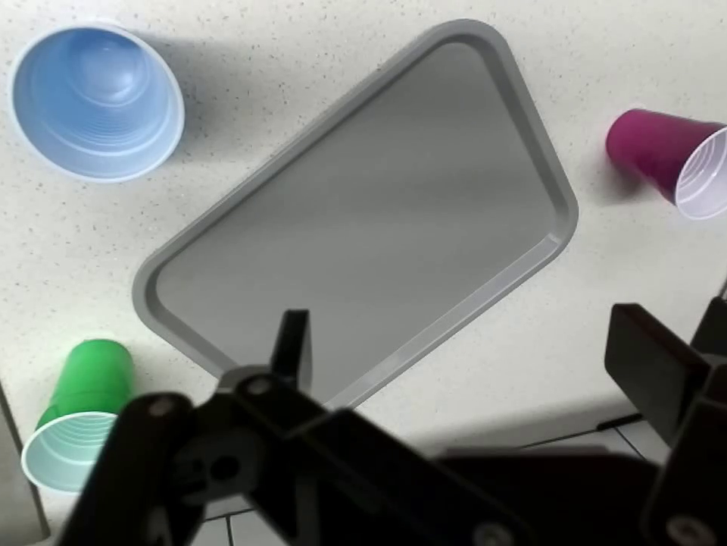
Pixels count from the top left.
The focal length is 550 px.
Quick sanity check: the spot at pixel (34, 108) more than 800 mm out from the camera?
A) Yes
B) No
B
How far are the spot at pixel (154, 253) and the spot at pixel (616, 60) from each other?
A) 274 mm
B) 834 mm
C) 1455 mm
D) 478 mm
D
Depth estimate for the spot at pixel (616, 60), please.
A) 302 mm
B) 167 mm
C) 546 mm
C
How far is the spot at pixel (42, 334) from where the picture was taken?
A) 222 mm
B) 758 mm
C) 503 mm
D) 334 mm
C
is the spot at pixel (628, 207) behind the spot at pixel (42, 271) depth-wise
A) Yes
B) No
A
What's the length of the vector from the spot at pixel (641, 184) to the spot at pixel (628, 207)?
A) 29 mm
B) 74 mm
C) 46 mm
A
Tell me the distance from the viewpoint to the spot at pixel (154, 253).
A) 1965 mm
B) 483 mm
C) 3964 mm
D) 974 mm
B
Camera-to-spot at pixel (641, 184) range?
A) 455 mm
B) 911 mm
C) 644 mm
C
